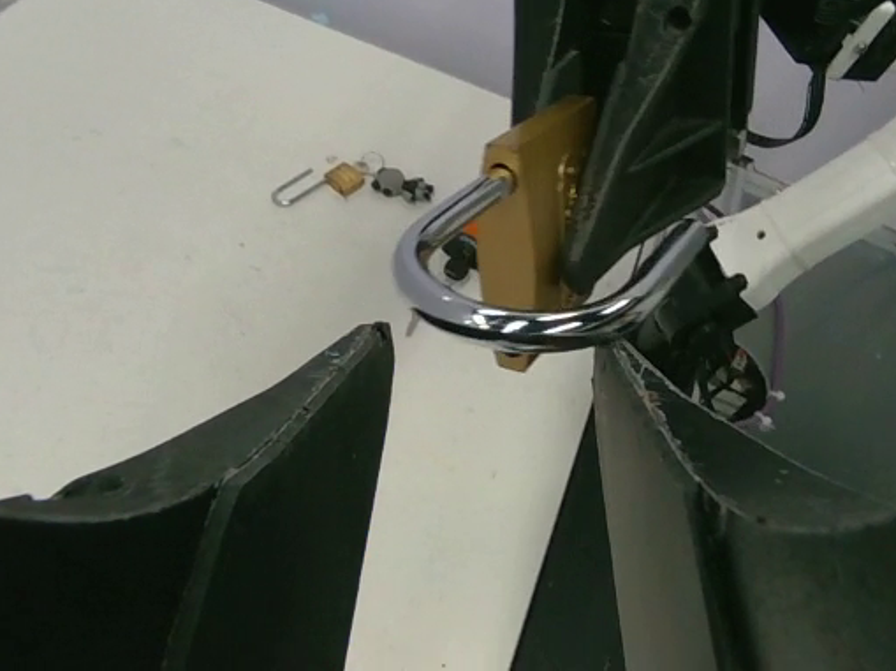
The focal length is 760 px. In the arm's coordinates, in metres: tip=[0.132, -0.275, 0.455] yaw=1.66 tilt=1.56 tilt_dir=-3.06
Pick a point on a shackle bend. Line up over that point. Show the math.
Shackle bend: pixel (530, 317)
Where the gripper would land: (488, 344)
Gap right in the picture: about 0.005 m
Gap up in the picture: about -0.001 m
Picture right, in the arm's axes = (cos(yaw), sin(yaw)) = (cos(1.66), sin(1.66)) = (-0.089, 0.996)
Picture up, in the arm's axes = (-sin(yaw), cos(yaw)) = (-0.996, -0.089)
Move = gap right * picture right + gap up * picture up = 0.005 * (-0.089, 0.996) + (-0.001) * (-0.996, -0.089) = (0.001, 0.005) m
New position = tip + move = (0.132, -0.275) + (0.001, 0.005) = (0.133, -0.270) m
Length of the move = sqrt(0.001^2 + 0.005^2) = 0.005 m
Already lined up (within 0.02 m)? 0.005 < 0.02, so yes
